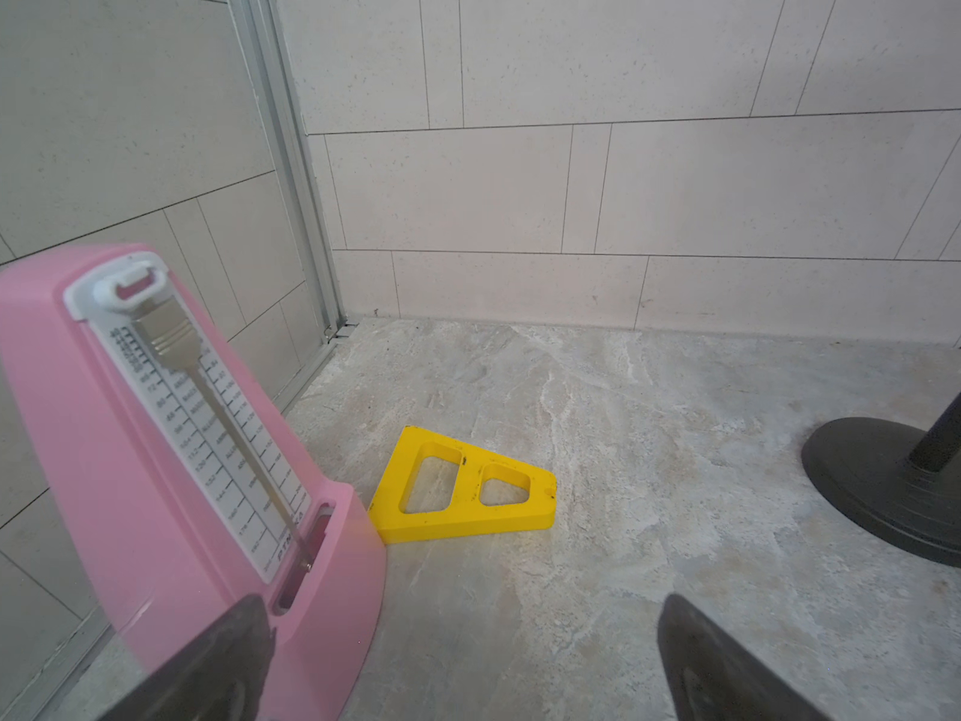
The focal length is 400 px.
**What is the lateral distance, with direction, from the gripper tips to the black round-based stand located at column 904, row 482? Roughly is fine.**
right by 0.29 meters

**The black round-based stand located at column 904, row 482: how far in front of the fingers, along the direction the hand points? Roughly is fine.**
roughly 0.14 meters

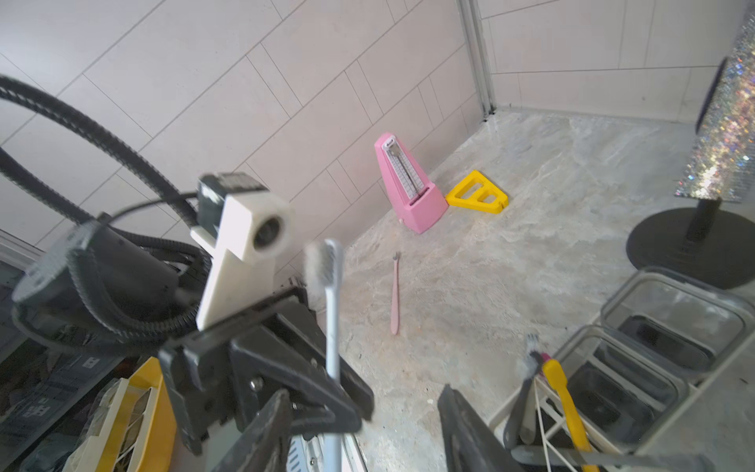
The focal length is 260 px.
**What is the lateral distance, with direction, from the gripper tips to the yellow brush? Roughly is fine.**
right by 0.14 meters

**The yellow brush: how far in front of the fingers, along the direction the hand points? Roughly is fine.**
roughly 0.08 meters

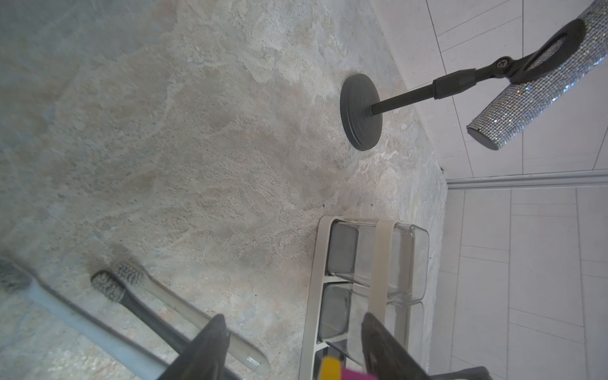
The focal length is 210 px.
**What is the lateral distance, with direction, from the gripper tips to the black stand located at column 362, row 107? Roughly is fine.**
right by 0.10 meters

**The black stand located at column 362, row 107: how far in front of the fingers, along the direction the hand points? Roughly is fine.**
roughly 0.29 meters

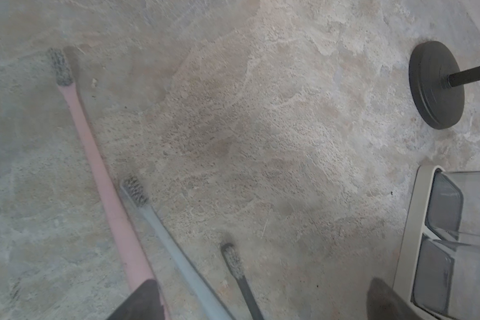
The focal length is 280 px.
**What is the lateral distance, with direction, from the gripper tips to the black brush? Roughly is fine.**
left by 0.03 meters

**The black brush: how far in front of the fingers, along the direction the hand points? Roughly is fine.**
roughly 0.08 meters

